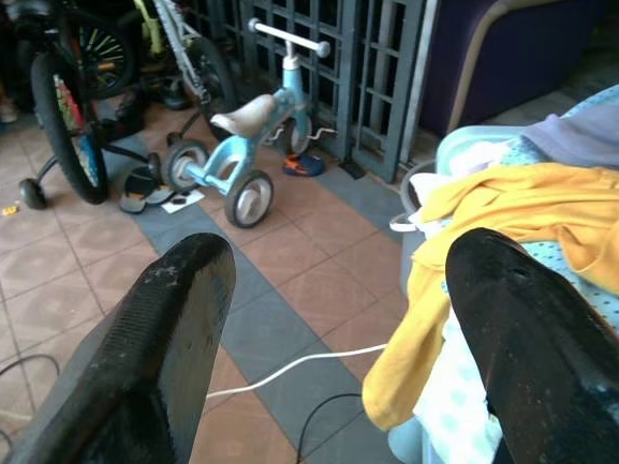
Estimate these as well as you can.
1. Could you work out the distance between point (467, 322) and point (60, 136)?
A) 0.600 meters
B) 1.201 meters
B
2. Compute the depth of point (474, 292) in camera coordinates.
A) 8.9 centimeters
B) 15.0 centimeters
A
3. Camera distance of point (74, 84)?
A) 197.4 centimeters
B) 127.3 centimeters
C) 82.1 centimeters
B
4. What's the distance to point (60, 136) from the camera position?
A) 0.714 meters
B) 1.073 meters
B
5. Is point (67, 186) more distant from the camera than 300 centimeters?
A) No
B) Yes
A
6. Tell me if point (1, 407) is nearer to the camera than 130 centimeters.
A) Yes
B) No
A
